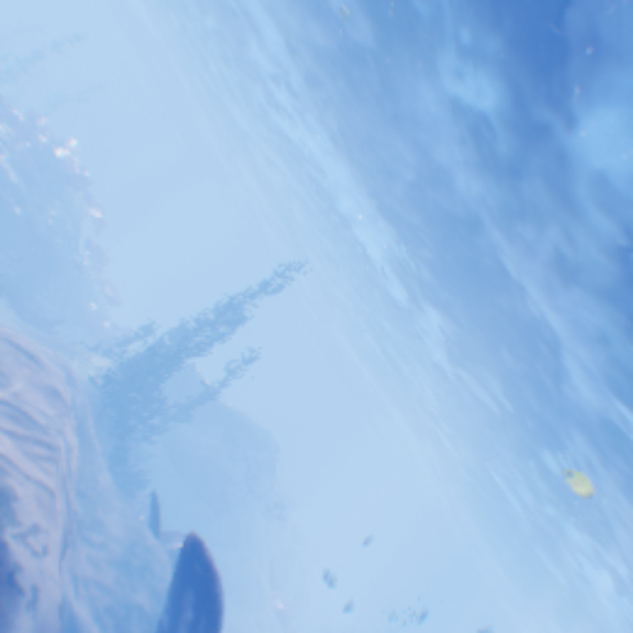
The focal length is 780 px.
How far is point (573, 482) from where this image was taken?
11988 mm

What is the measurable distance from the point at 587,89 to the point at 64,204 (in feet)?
88.5

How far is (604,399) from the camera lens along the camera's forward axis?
1919 cm

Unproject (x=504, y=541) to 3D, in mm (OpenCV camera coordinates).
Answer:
(12119, 14398, 48375)

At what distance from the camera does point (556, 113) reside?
13610 millimetres

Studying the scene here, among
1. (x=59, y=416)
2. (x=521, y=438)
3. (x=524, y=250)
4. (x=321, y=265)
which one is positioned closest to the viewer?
(x=59, y=416)

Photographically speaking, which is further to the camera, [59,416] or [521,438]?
[521,438]

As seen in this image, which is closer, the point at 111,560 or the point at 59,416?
the point at 59,416

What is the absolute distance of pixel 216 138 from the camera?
58.7 metres

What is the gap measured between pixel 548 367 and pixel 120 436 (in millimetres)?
12328

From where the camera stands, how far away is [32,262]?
31430 mm

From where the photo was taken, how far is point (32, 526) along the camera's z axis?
788cm

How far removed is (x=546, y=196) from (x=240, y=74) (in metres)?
24.0

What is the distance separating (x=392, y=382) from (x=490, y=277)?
30372mm

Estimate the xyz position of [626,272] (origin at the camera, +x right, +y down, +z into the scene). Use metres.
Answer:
(5.93, -0.81, 14.50)

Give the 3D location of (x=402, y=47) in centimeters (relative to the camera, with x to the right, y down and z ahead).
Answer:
(203, -609, 1809)

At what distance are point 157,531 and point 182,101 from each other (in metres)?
51.8

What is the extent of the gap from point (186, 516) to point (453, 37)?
849 inches

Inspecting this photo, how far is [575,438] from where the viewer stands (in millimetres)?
23176

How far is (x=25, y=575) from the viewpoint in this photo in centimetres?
743

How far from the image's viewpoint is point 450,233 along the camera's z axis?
2261cm

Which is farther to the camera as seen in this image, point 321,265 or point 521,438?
point 321,265

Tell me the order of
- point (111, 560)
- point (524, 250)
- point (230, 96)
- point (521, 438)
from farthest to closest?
point (230, 96) > point (521, 438) > point (524, 250) > point (111, 560)
